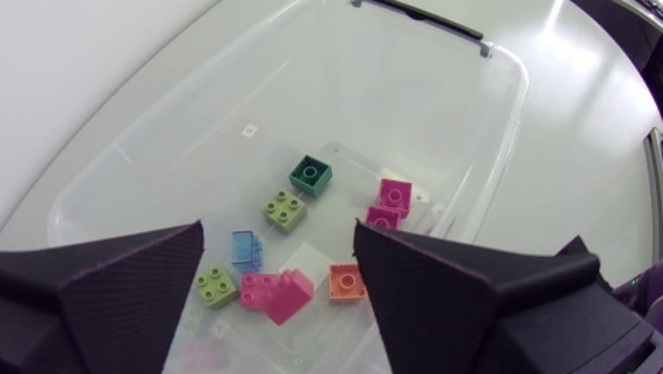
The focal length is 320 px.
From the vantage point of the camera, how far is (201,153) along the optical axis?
0.213 meters

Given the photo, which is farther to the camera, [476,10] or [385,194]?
[476,10]

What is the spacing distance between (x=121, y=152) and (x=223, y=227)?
170mm

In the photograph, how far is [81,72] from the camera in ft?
1.182

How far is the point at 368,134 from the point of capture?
380 millimetres

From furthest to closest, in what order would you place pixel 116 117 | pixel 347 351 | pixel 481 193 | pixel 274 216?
pixel 116 117
pixel 274 216
pixel 347 351
pixel 481 193

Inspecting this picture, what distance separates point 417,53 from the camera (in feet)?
0.787

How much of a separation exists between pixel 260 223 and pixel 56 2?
0.412m

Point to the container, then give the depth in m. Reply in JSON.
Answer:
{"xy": [377, 83], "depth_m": 0.298}

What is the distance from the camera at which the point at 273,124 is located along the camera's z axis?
26.8 cm

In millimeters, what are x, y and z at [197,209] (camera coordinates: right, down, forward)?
(-102, 19, 232)

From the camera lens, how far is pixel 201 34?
0.493 m

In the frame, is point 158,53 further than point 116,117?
Yes

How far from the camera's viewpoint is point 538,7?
1.816 feet

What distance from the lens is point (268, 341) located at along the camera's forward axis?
0.268 meters

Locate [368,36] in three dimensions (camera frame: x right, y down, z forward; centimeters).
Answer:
(3.5, -12.5, 25.1)

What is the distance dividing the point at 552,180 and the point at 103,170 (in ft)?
1.503

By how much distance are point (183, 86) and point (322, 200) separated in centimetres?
19.4
